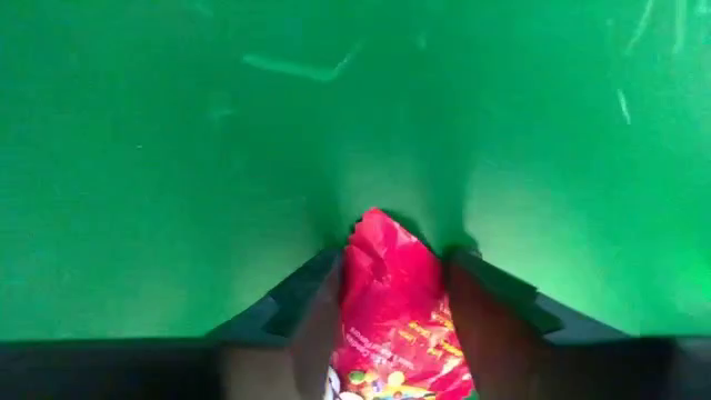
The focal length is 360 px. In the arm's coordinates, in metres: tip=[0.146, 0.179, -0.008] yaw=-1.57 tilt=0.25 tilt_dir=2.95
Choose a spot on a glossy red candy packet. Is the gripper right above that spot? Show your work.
Glossy red candy packet: at (398, 357)
Going straight down, the gripper lands at: (397, 261)
Offset right in the image ≈ 0.001 m
Offset up in the image ≈ -0.014 m
Image right, in the arm's axes = (cos(yaw), sin(yaw)) = (cos(-1.57), sin(-1.57)) = (0.001, -1.000)
Image up, in the arm's axes = (-sin(yaw), cos(yaw)) = (1.000, 0.001)
Move = offset right · image right + offset up · image up = 0.001 · (0.001, -1.000) + (-0.014) · (1.000, 0.001) = (-0.014, -0.001) m
Goal = tip + move = (0.146, 0.179) + (-0.014, -0.001) = (0.132, 0.178) m
Distance to move = √((-0.014)² + (-0.001)²) = 0.014 m
Lined up (within 0.02 m)? 0.014 < 0.02, so yes
